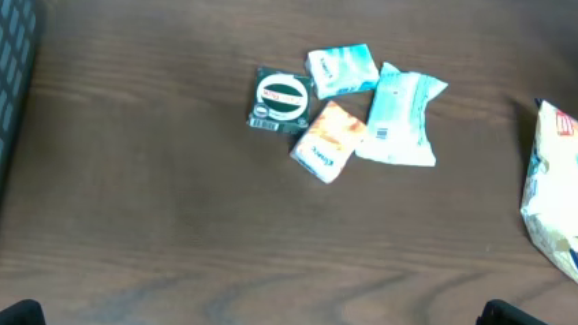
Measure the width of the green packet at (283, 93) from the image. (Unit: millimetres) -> 57 millimetres
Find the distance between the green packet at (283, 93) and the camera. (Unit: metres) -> 0.482 metres
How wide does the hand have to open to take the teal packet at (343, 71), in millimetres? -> 53 millimetres
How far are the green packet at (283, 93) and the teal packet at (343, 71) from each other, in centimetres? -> 7.4 centimetres
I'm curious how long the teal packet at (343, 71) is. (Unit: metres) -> 0.075 metres
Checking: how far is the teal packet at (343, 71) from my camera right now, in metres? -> 0.495 metres
